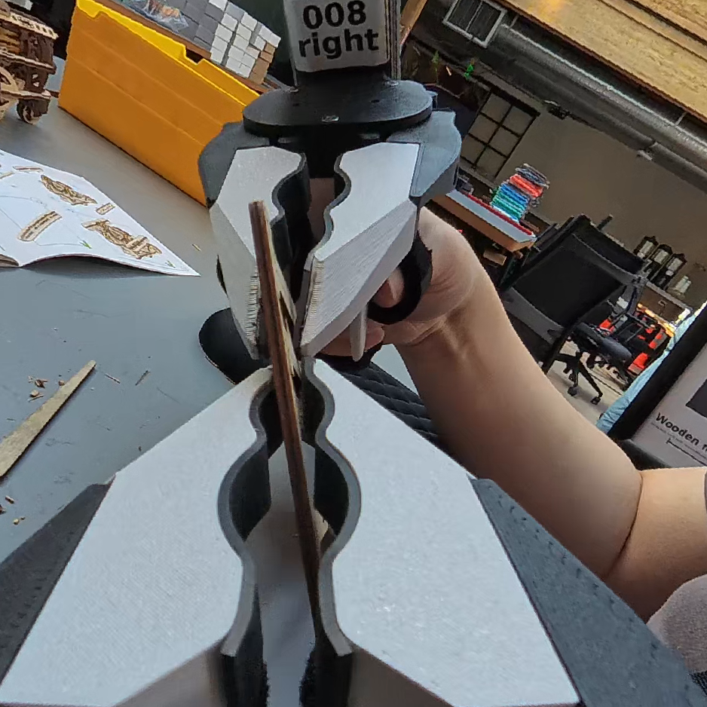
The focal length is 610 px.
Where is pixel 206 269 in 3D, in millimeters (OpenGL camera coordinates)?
(-116, 61, -472)

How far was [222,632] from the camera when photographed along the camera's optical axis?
0.221 ft

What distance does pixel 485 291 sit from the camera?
0.335 metres

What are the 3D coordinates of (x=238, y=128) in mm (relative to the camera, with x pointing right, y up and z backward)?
(-46, 85, -245)

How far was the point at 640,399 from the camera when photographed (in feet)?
2.533

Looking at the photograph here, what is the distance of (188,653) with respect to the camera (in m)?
0.064

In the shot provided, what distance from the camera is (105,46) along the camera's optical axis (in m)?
0.602

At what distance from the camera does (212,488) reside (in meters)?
0.090

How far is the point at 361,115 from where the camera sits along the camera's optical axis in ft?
0.760

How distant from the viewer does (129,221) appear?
1.508 ft

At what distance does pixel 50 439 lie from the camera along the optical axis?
21.9cm
